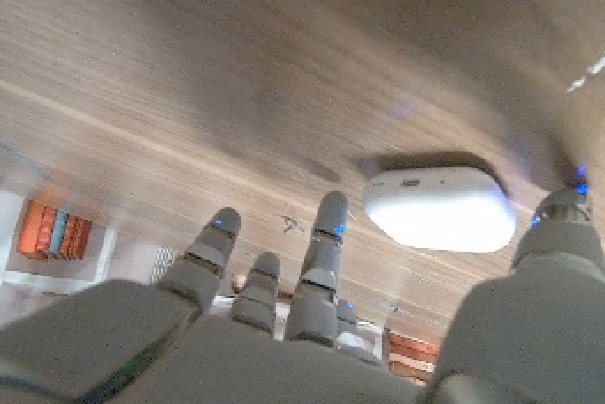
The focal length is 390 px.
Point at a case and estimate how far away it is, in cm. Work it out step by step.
Location: (441, 208)
Edges: (365, 209), (512, 209)
Apparent span = 512 - 365 = 147 px
Real span ≈ 5.8 cm
Distance from the camera = focal length × real span / apparent span = 390 × 5.8 / 147 = 15.4 cm
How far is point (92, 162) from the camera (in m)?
0.311
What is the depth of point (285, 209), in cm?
27.3
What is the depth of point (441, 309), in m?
0.432
